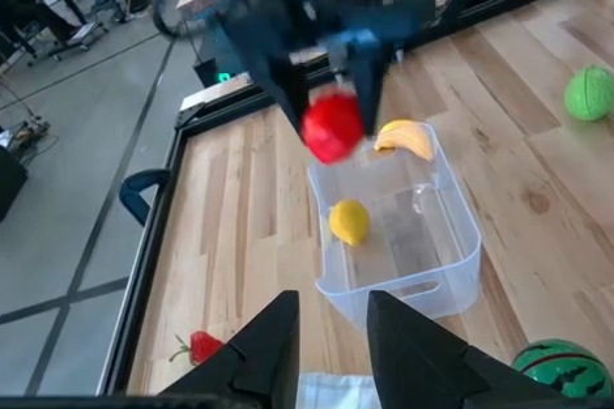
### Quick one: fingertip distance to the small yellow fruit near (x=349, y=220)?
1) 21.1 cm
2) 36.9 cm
2

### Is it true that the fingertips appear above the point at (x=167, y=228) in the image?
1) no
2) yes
1

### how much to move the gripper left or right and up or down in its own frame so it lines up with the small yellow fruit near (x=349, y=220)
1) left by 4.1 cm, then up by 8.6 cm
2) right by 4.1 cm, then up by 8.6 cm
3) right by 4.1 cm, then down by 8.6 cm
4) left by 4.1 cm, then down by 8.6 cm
3

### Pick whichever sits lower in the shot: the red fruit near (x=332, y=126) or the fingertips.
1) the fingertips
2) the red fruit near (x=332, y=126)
1

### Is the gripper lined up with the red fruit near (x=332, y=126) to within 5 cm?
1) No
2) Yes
2

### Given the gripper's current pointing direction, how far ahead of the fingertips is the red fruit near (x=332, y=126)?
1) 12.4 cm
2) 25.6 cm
2

